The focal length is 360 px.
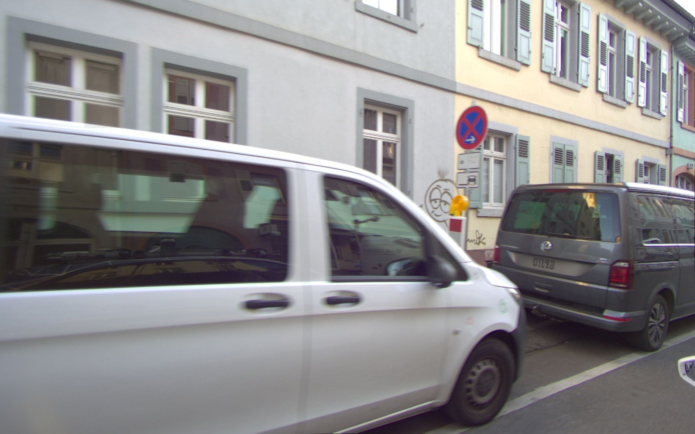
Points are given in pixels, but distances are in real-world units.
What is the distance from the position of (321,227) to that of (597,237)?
12.6ft

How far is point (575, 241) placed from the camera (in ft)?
14.1

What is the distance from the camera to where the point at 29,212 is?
4.12 feet

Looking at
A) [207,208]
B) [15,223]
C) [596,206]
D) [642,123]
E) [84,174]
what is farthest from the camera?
[642,123]

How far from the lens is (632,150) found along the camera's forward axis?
11949mm

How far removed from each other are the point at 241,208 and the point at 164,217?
0.34 m

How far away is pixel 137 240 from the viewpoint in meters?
1.46

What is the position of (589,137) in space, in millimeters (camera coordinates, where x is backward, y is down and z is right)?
(-10543, -2336, 7094)

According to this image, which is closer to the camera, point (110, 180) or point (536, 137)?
point (110, 180)

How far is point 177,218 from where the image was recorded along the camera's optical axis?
5.11 ft

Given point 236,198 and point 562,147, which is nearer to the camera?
point 236,198

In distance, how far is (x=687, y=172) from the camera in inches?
572

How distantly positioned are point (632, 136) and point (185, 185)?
14584 mm

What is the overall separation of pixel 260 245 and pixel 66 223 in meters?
0.76

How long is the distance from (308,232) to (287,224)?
126mm

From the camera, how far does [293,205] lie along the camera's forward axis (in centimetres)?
189

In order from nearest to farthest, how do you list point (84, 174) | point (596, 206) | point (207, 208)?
point (84, 174), point (207, 208), point (596, 206)

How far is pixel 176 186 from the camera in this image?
62.9 inches

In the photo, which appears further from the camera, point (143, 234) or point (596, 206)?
point (596, 206)

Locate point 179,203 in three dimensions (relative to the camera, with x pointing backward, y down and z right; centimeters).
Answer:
(-162, -7, -78)

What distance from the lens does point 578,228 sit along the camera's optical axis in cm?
432

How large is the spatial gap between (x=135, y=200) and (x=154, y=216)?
0.10m

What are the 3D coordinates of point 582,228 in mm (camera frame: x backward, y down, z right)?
(-4267, 102, 2779)
